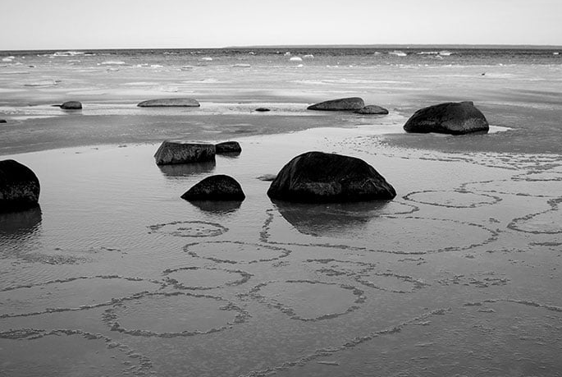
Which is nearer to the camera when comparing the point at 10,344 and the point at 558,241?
the point at 10,344

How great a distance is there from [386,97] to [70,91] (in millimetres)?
9921

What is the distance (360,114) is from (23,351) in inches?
457

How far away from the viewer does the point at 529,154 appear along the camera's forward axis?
865cm

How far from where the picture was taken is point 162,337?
3279 mm

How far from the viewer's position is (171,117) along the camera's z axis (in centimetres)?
1362

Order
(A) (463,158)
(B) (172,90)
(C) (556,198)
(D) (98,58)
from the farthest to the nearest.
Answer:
(D) (98,58), (B) (172,90), (A) (463,158), (C) (556,198)

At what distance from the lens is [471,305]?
3.57 meters

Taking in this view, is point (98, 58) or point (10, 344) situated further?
point (98, 58)

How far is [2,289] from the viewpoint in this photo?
13.1ft

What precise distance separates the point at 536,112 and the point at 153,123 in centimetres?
793

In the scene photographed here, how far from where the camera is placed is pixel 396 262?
4.37m

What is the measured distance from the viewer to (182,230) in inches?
205

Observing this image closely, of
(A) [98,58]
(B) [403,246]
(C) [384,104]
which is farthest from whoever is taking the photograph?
(A) [98,58]

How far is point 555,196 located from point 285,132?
5643mm

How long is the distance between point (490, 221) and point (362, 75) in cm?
3027

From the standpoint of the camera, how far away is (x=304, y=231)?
5.15m

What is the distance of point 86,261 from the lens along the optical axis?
176 inches

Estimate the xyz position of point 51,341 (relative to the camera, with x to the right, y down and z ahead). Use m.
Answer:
(-1.04, 0.69, 3.26)

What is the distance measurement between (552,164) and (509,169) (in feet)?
2.17

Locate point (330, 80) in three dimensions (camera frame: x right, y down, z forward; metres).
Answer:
(2.12, -4.61, 29.80)

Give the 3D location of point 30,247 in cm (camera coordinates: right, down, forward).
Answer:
(-167, 39, 482)

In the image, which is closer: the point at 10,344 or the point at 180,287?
the point at 10,344
